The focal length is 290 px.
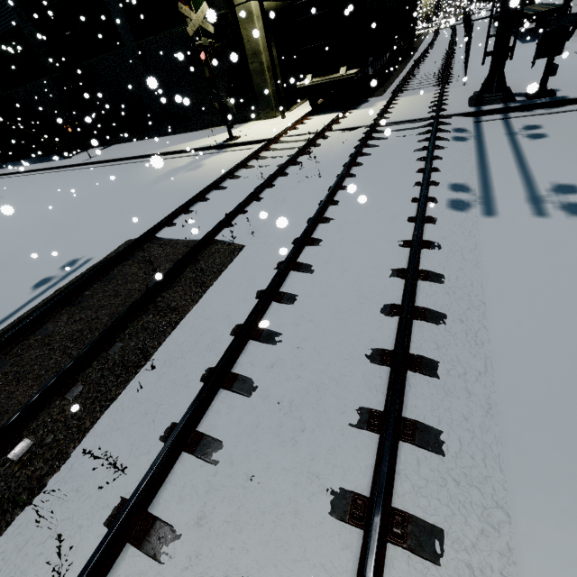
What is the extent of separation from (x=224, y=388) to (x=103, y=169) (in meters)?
19.1

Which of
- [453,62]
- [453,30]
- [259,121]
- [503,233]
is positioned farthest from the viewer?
[453,30]

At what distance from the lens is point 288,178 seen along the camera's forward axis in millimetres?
8977

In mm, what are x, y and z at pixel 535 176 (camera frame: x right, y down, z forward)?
(5348, -2426, 6234)

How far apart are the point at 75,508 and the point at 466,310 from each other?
5.00 m

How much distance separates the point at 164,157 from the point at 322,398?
55.2 feet

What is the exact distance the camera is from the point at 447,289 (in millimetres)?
4141

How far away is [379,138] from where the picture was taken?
984cm

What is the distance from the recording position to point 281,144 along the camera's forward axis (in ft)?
39.6

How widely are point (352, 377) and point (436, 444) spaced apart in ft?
3.36

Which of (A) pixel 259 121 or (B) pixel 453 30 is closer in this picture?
(A) pixel 259 121

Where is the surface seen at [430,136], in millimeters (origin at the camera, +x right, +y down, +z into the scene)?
(4322, -4624, 8781)

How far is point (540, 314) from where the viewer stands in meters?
3.67

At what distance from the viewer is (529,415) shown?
285 centimetres

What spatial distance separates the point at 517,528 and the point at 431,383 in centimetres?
124

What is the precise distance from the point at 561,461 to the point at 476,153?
7.80 meters

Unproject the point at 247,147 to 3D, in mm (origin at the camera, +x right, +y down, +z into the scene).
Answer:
(-1922, -6610, 13516)

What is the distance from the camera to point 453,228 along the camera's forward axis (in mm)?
5266

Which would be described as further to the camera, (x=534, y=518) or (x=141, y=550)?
(x=141, y=550)

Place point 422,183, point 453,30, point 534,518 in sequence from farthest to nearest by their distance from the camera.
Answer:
point 453,30, point 422,183, point 534,518

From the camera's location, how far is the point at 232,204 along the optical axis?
844cm

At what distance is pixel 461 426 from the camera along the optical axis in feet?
9.15

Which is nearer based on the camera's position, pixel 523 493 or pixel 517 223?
pixel 523 493
